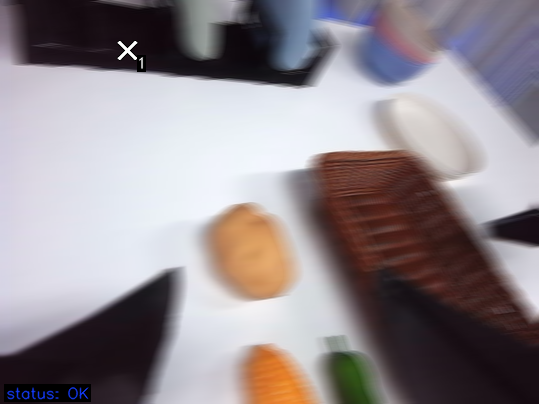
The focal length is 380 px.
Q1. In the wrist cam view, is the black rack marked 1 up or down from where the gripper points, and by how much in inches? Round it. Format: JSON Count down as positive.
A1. {"down_in": -3}

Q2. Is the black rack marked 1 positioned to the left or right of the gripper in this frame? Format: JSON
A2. {"estimate": "left"}

